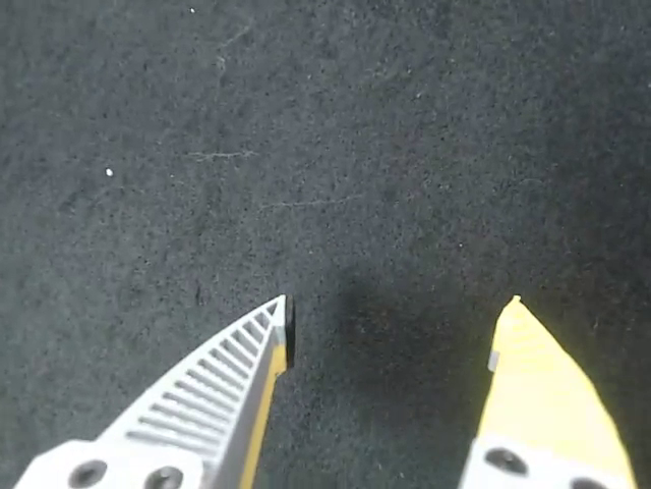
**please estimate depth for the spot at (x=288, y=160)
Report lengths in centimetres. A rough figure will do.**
15 cm from the camera.

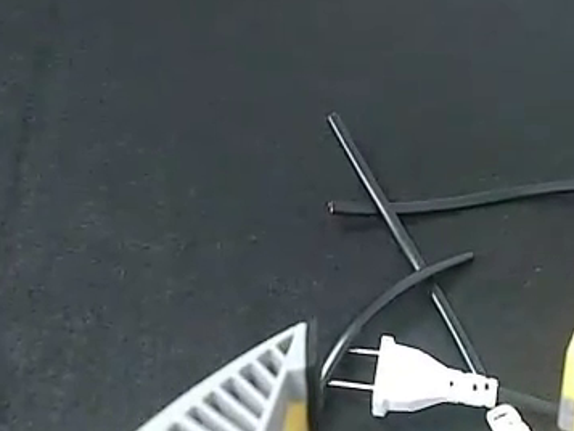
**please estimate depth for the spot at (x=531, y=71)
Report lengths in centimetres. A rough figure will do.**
34 cm from the camera.

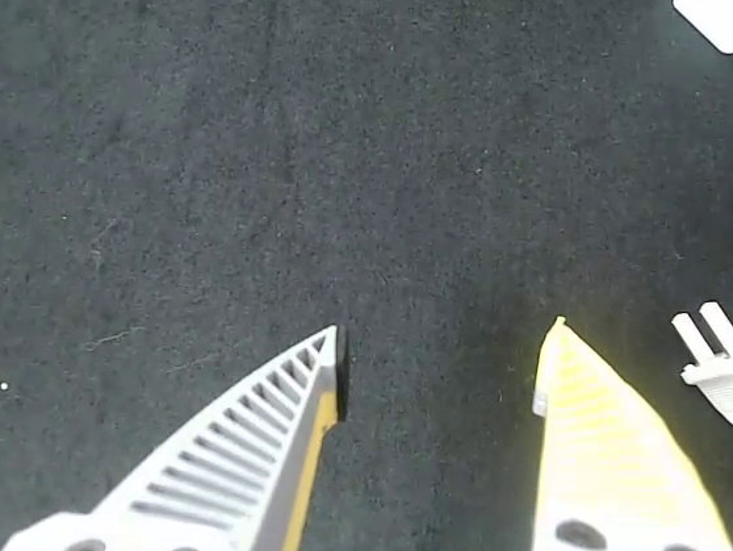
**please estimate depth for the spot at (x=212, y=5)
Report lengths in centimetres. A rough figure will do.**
23 cm from the camera.

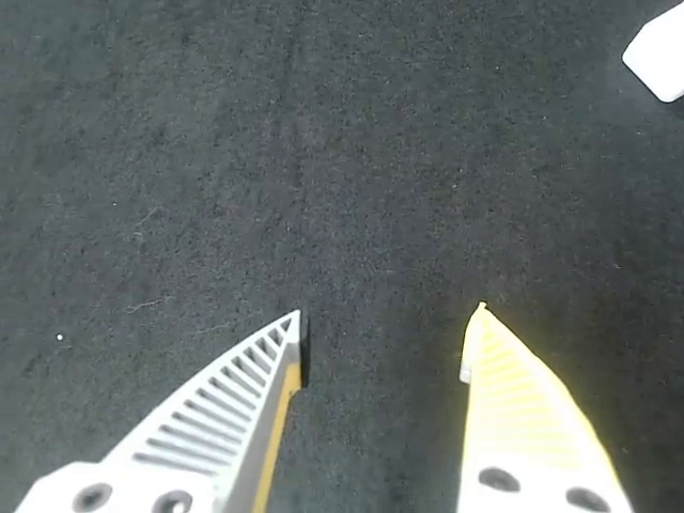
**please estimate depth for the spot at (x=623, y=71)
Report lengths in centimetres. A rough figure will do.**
21 cm from the camera.

